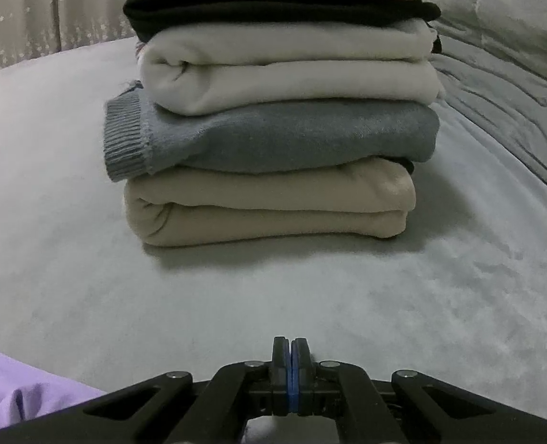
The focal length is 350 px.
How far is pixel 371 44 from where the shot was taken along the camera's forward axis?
7.21 inches

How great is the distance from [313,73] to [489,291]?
0.173 metres

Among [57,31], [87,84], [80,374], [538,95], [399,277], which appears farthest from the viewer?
[57,31]

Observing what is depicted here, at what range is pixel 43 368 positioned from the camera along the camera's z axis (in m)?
0.146

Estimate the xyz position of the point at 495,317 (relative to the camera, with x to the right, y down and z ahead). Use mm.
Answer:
(134, 54, 177)

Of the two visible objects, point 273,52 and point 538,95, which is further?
point 538,95

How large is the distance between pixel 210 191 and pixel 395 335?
13.2 centimetres

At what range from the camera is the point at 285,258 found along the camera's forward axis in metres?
0.222

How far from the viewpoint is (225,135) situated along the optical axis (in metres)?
0.182

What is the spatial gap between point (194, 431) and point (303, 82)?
0.179 m

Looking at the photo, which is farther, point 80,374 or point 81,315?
point 81,315

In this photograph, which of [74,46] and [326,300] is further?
[74,46]

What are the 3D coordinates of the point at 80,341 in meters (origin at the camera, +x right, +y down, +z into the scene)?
(-0.105, 0.062, 0.163)

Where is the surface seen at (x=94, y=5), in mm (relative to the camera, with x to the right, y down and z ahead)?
(-1158, -1438, 1772)

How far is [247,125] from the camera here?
0.601 feet

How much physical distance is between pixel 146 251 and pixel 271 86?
0.130 meters

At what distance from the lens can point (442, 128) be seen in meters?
0.374

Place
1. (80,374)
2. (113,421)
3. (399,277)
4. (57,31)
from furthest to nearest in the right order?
(57,31) → (399,277) → (80,374) → (113,421)

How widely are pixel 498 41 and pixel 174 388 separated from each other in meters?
0.513

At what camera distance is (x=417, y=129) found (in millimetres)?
202

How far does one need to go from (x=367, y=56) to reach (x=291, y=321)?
158 millimetres

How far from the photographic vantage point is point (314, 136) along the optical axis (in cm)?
19.1

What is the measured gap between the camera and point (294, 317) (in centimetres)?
18.5
